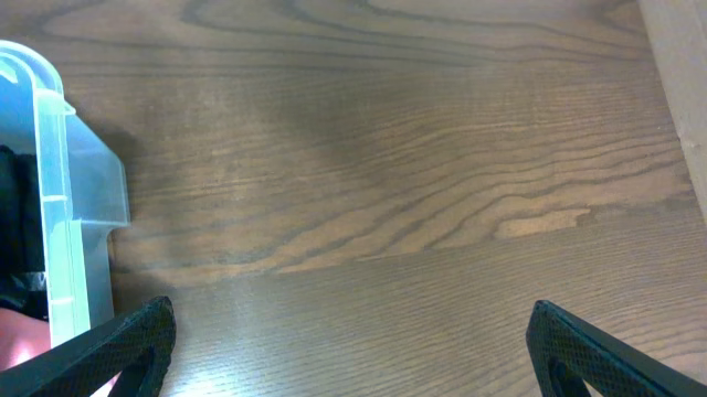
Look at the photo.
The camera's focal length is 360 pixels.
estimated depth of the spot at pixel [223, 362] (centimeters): 30.0
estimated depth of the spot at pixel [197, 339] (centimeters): 29.9
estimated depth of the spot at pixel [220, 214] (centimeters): 32.1
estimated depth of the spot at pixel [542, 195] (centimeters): 38.8
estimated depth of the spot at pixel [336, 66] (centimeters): 36.7
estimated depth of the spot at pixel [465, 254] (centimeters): 35.9
